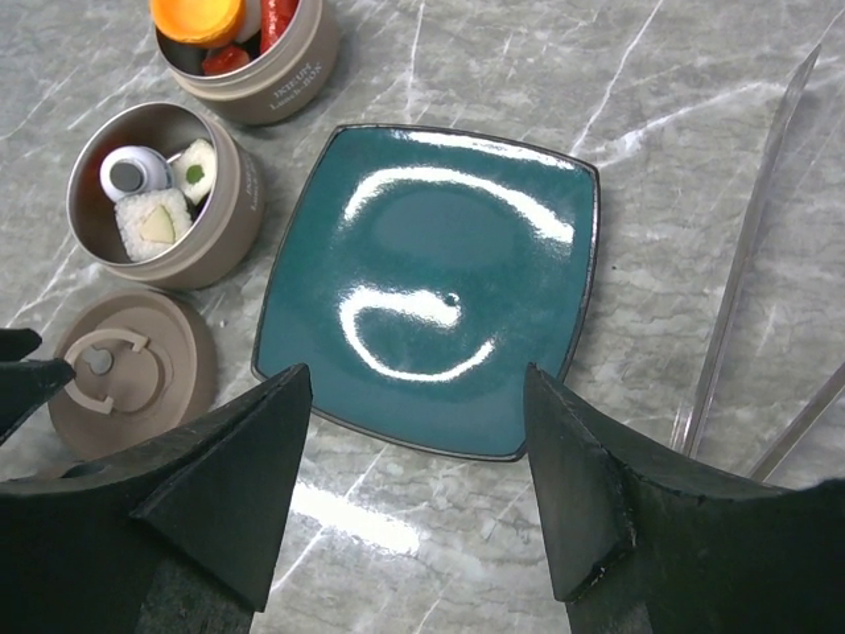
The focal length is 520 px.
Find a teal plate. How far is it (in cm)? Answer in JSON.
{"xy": [432, 270], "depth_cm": 30.6}
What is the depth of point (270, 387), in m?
0.12
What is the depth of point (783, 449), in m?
0.26
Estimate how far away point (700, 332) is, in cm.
28.0
